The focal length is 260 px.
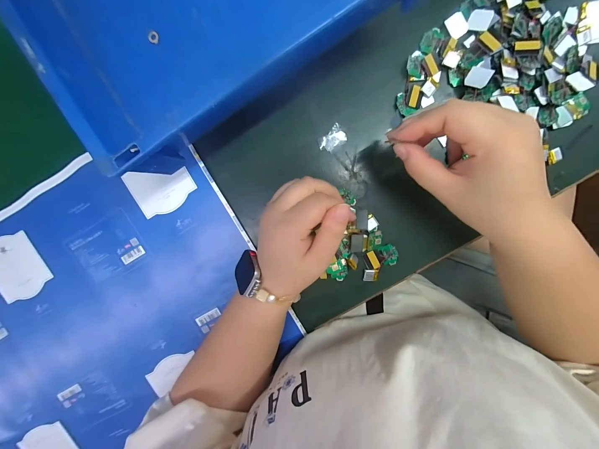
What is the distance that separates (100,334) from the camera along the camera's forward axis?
347mm

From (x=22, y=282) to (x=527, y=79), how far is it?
0.635 metres

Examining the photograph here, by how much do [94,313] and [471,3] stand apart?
565mm

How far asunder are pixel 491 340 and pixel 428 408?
113 mm

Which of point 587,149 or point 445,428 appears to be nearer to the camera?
point 445,428

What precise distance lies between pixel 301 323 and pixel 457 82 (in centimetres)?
32.5

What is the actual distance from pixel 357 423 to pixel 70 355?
0.391m

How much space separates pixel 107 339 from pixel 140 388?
0.081 m

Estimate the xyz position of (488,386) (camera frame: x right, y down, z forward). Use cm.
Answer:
(13.7, 11.8, 19.1)

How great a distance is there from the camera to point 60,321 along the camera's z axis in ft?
1.150

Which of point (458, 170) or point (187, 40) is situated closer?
point (458, 170)

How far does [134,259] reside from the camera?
13.06 inches

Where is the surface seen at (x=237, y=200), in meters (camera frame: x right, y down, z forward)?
(-0.075, -0.028, 0.316)

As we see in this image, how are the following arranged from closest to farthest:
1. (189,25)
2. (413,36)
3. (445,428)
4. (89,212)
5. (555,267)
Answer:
(445,428) < (555,267) < (189,25) < (413,36) < (89,212)

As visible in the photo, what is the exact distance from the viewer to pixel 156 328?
0.343 m

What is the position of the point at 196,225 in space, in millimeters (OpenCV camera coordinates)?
(-126, 1, 321)

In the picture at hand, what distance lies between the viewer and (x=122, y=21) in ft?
0.773

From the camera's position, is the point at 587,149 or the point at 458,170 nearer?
the point at 458,170

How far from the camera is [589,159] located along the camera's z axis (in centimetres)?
28.6

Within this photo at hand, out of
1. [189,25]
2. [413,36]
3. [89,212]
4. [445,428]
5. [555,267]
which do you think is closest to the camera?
[445,428]

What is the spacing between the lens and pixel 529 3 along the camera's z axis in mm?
266

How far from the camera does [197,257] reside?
330mm

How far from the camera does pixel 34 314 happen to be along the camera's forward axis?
1.157ft
